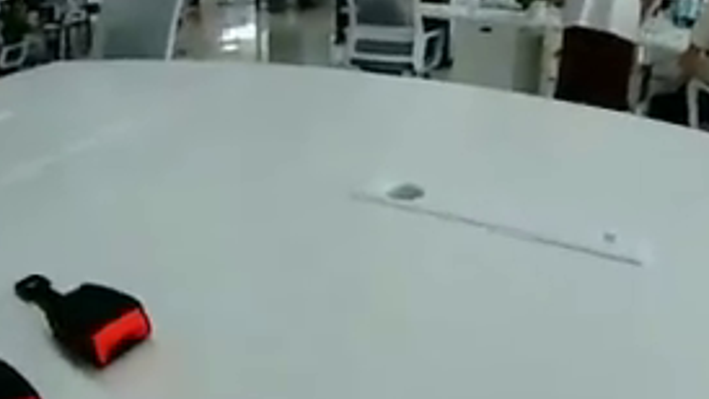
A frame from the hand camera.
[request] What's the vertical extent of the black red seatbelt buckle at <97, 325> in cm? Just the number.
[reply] 3
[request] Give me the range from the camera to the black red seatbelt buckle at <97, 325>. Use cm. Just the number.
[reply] 32
